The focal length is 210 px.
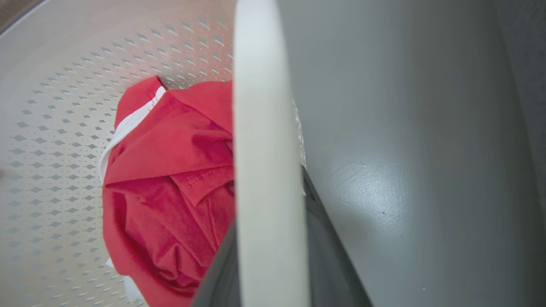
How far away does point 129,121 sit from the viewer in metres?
0.17

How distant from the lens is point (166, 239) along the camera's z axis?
146 mm

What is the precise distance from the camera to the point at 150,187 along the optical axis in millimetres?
146

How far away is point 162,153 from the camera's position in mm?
141

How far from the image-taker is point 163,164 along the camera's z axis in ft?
0.46

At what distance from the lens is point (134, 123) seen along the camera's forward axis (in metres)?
0.17

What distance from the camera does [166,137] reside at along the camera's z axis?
141 millimetres

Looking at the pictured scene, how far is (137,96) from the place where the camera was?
173mm

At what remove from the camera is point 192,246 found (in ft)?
0.46
